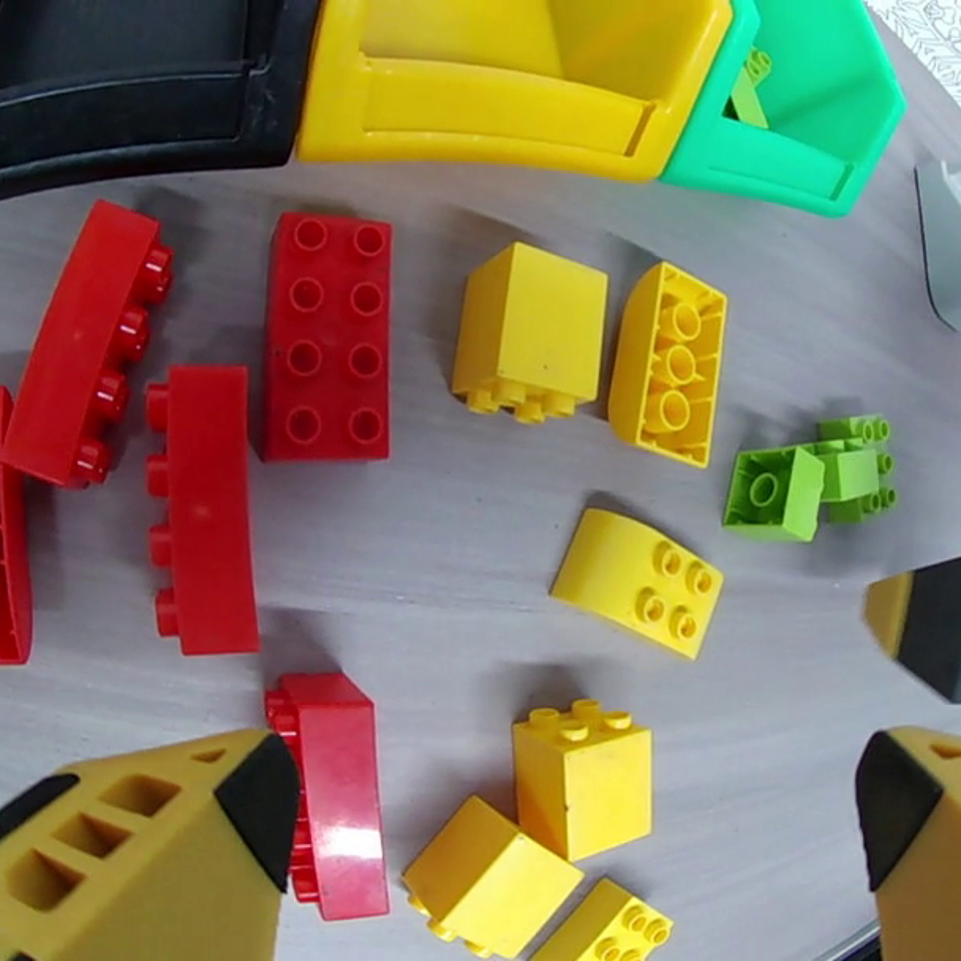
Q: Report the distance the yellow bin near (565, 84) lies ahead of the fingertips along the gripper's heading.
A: That'd be 143 millimetres.
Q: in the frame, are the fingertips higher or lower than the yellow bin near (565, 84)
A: In the frame, the fingertips appear lower than the yellow bin near (565, 84).
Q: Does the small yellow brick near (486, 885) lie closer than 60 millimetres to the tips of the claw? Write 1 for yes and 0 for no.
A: 0
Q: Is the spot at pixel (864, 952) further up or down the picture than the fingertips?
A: In the picture, the spot at pixel (864, 952) appears further down.
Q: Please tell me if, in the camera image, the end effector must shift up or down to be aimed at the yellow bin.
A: In the picture, up.
